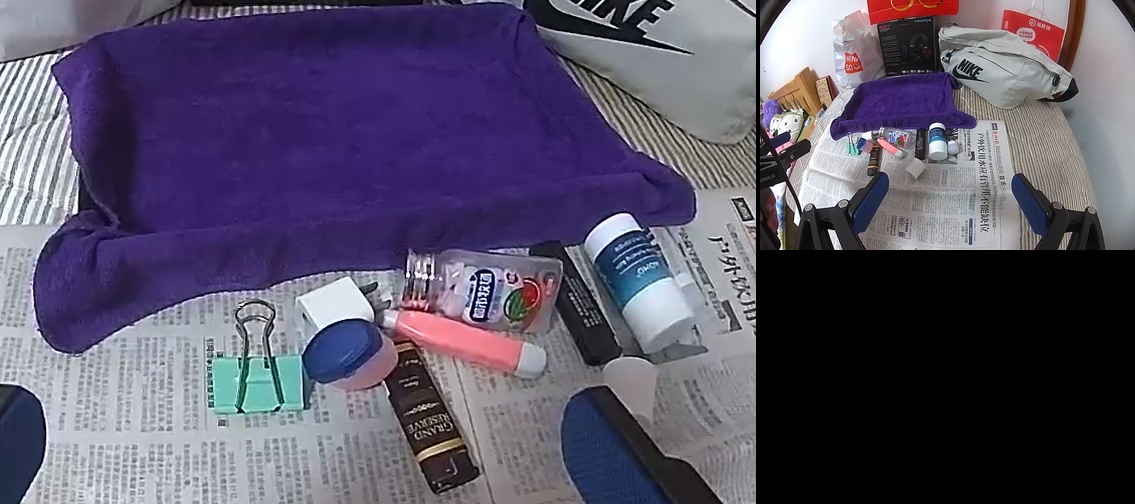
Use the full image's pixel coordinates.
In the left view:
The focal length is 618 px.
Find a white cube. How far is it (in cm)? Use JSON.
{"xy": [332, 304], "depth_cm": 29.0}
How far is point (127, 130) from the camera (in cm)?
39.3
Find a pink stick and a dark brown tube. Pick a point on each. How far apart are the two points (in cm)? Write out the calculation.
Pink stick: pixel (467, 339), depth: about 29.3 cm
Dark brown tube: pixel (431, 427), depth: about 26.1 cm
Gap across the image: about 4.1 cm
Depth gap = 29.3 - 26.1 = 3.2 cm
Straight-line distance = sqrt(gap across the image^2 + depth gap^2) = sqrt(4.1^2 + 3.2^2) = 5.2 cm
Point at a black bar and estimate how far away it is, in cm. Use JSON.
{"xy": [586, 317], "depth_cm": 30.3}
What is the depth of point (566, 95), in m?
0.406
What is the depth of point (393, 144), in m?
0.399
